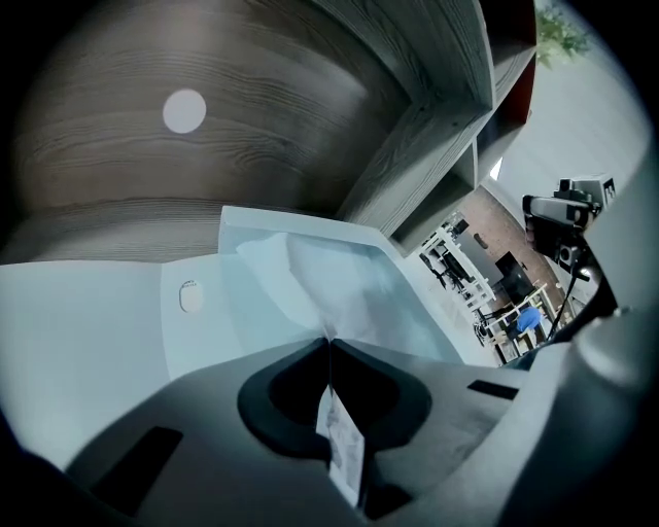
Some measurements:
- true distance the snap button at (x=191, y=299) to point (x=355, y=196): 31.2 centimeters
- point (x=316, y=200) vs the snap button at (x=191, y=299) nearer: The snap button at (x=191, y=299)
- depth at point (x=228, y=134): 13.6 centimeters
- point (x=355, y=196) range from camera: 30.2 centimeters
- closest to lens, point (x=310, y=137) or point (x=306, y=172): Point (x=310, y=137)
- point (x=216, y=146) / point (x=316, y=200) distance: 19.4 centimeters
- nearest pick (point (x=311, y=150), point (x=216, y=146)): Point (x=216, y=146)
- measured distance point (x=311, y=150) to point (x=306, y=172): 3.7 centimeters
